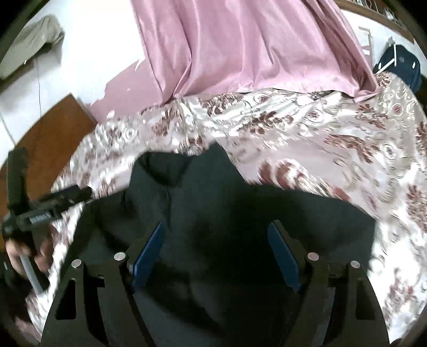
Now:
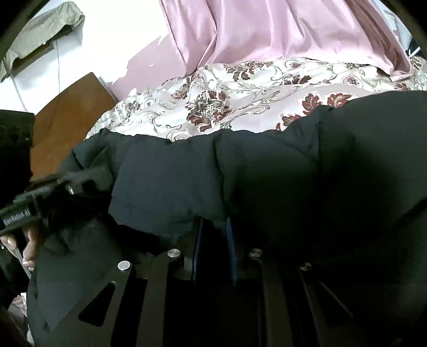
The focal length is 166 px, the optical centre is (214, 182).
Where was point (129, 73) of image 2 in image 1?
[107, 95]
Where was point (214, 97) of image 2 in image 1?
[193, 142]
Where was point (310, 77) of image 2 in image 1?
[275, 112]
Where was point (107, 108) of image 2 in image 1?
[87, 131]
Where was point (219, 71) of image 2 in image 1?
[195, 105]
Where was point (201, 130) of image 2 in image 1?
hidden
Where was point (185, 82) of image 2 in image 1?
[164, 115]
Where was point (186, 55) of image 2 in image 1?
[163, 85]
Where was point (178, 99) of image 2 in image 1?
[159, 135]
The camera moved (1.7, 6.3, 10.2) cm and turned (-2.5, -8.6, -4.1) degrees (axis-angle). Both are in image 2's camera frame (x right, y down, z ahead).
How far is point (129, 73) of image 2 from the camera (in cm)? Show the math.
In image 1: (107, 95)
Lens distortion: too large to triangulate
Depth ≈ 91.8 cm
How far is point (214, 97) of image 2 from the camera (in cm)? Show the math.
In image 1: (193, 142)
Lens distortion: too large to triangulate
Depth ≈ 33.1 cm
